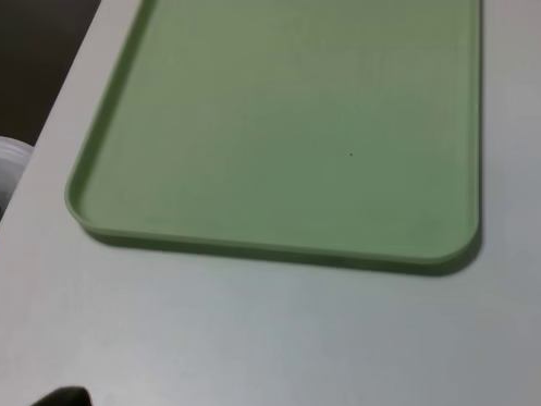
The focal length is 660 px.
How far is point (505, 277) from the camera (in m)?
0.41
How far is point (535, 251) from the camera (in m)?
0.42
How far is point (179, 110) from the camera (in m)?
0.47
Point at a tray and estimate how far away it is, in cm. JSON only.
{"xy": [272, 130], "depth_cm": 46.5}
